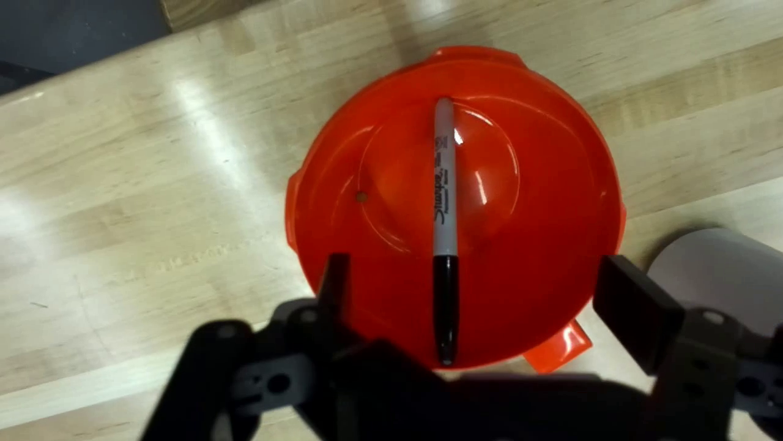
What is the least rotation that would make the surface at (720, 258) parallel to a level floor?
89°
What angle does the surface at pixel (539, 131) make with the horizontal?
72°
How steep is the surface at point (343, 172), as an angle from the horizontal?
73°
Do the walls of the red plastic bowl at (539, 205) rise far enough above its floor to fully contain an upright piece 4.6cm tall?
yes
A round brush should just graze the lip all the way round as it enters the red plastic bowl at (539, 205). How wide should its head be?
13.0cm
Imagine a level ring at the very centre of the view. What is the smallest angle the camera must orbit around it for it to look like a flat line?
72°
